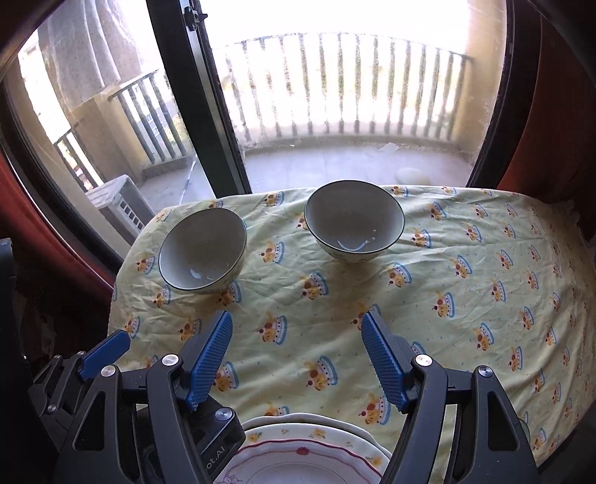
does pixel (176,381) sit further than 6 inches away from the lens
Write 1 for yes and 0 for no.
0
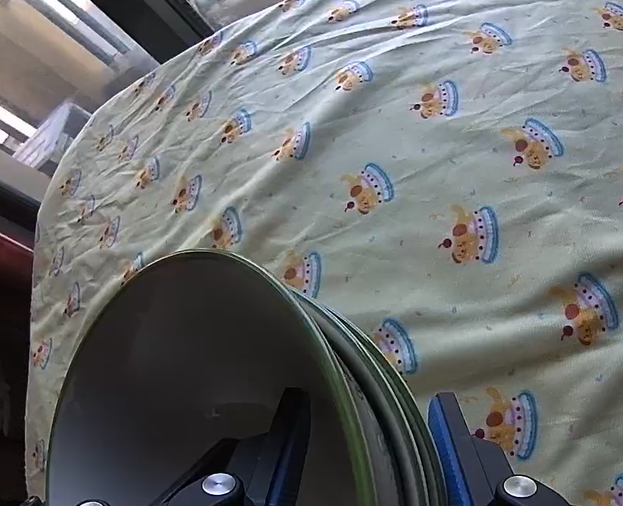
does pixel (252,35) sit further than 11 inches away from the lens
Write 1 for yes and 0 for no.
1
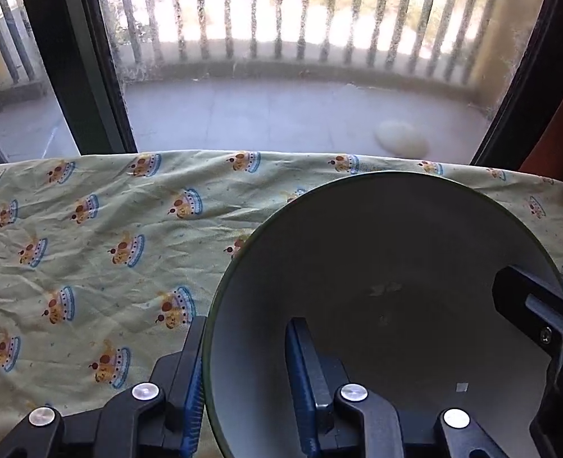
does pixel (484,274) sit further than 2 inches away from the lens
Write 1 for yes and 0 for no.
1
